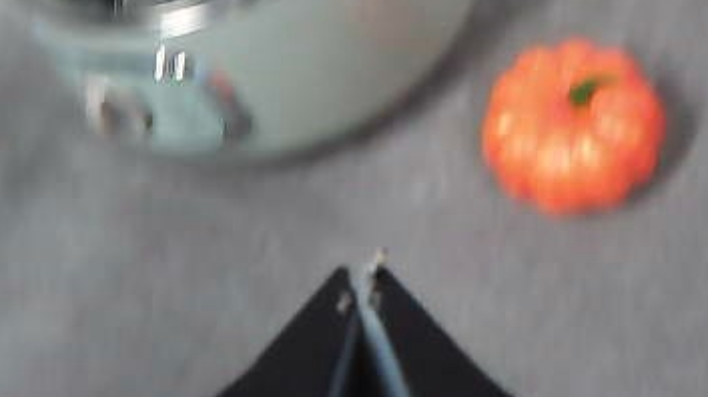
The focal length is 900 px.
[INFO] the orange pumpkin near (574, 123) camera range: 40.2cm
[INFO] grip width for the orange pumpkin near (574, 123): 7.8cm
